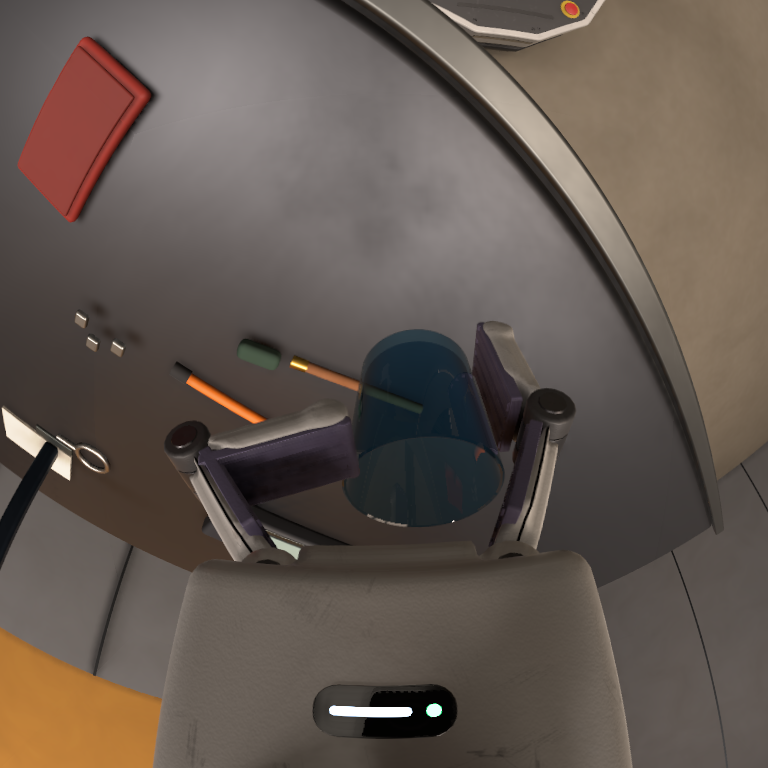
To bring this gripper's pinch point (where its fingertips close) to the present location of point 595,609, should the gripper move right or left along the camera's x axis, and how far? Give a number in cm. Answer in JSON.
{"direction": "right", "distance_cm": 3.1}

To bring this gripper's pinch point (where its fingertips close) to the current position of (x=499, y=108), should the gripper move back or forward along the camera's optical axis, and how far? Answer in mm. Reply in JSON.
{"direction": "forward", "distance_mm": 38}

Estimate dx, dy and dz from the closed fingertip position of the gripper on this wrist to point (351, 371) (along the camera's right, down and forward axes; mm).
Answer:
(-32, -5, 208)

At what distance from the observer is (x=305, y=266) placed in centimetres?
27.6

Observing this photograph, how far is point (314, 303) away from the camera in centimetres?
29.8

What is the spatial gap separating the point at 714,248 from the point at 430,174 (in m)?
1.575

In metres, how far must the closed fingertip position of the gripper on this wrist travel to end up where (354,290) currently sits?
0.171

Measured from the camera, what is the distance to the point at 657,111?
2.383 feet

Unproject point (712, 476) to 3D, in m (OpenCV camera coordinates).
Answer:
(0.574, 0.161, 0.451)

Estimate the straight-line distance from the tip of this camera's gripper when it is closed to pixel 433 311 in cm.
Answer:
18.0

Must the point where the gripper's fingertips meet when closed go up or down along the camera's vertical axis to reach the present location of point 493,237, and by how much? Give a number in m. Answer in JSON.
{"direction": "up", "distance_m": 0.106}

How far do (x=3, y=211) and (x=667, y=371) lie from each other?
2.344 ft

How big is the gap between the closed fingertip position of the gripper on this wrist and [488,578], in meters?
0.095

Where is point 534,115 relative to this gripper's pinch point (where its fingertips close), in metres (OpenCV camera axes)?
(0.092, -0.161, 0.039)

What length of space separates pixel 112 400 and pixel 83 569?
61.50 inches

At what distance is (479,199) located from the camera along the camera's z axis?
241 millimetres

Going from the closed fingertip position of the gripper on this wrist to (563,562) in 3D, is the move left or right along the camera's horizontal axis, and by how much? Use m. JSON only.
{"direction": "right", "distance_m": 0.028}

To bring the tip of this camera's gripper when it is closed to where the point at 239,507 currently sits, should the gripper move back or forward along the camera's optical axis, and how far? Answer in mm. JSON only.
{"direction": "back", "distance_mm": 58}

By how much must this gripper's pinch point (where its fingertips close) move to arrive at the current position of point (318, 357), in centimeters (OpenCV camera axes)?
(-6.1, -1.8, 19.7)

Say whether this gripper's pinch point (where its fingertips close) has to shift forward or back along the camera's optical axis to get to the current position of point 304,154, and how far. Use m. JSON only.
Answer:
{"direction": "forward", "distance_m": 0.084}
